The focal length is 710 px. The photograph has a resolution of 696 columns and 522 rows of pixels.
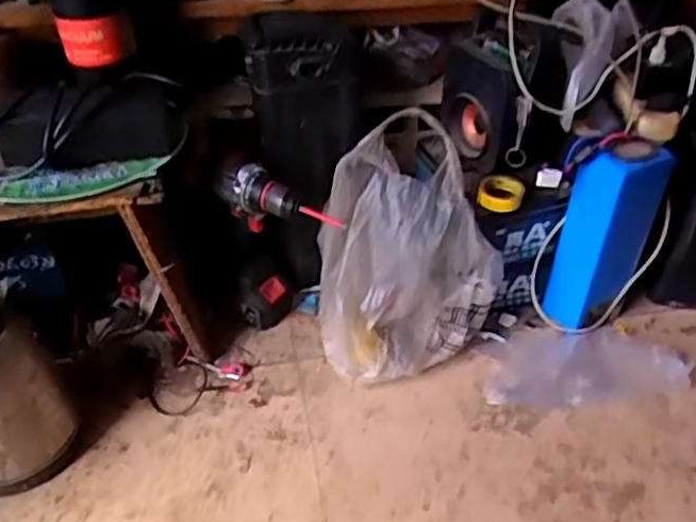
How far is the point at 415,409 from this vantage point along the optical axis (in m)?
0.904

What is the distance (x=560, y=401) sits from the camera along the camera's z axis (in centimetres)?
92.0

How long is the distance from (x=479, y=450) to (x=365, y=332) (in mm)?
201

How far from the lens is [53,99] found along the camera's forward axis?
782 mm

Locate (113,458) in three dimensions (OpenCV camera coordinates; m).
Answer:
(-0.283, 0.239, 0.855)

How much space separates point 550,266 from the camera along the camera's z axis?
102.1 cm

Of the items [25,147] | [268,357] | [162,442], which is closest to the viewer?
[25,147]

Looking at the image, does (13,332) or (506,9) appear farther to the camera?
(506,9)

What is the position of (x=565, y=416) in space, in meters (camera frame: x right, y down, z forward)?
(0.284, 0.202, 0.910)

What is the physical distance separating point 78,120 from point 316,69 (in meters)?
0.279

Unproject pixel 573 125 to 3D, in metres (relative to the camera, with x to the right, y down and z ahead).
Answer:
(0.307, -0.184, 0.979)

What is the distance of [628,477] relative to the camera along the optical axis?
84.0 cm

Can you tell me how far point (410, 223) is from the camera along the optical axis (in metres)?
0.834

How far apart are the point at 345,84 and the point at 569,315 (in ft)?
1.605

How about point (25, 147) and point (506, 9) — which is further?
point (506, 9)

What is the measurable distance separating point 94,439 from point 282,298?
31.1 cm

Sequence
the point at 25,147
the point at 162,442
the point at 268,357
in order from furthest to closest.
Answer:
the point at 268,357, the point at 162,442, the point at 25,147

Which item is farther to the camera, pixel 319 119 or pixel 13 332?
pixel 319 119

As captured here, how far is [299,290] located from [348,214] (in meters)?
0.263

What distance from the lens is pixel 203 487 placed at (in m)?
0.821

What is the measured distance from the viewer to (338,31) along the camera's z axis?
0.940 m

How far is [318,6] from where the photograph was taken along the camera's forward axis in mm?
959

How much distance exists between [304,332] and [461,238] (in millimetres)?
281
